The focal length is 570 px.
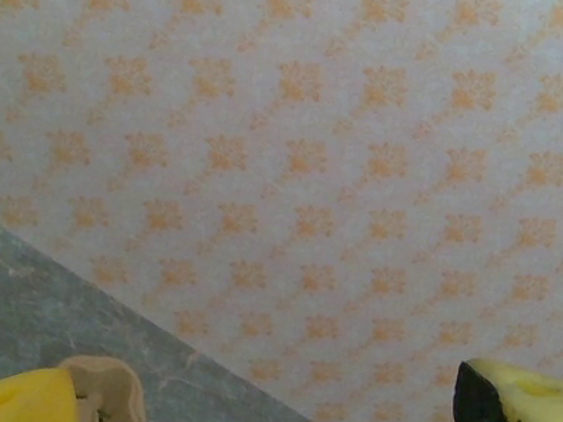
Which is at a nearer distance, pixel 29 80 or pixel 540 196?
pixel 29 80

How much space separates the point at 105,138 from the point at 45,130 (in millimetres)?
71

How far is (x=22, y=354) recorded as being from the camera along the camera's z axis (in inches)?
25.12

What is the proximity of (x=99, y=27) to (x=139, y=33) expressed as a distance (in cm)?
4.2

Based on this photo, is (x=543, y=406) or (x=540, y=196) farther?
(x=540, y=196)

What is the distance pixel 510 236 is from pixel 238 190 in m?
0.35

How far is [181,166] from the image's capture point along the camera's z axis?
67.3 cm

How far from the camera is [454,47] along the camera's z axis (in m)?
0.58

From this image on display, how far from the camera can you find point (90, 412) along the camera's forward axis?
0.59 metres

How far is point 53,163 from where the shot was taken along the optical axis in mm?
671

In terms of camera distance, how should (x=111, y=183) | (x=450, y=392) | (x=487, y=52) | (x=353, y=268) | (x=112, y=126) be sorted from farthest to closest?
(x=450, y=392), (x=353, y=268), (x=111, y=183), (x=112, y=126), (x=487, y=52)

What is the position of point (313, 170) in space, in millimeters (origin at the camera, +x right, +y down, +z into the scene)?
(37, -48, 673)

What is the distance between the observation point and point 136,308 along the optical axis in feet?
2.64

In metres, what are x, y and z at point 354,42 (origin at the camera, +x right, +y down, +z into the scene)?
(0.076, -0.176, 0.581)

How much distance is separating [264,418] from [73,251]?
1.245ft

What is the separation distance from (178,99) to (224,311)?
32.7 cm

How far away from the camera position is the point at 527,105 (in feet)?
2.03

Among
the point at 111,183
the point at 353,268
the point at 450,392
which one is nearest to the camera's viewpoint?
the point at 111,183

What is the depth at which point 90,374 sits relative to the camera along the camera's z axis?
0.58m

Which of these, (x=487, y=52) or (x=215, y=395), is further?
(x=215, y=395)

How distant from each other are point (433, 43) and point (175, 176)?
0.33m

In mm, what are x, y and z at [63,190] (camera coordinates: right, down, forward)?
(-272, -25, 693)

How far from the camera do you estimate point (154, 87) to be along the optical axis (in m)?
0.61
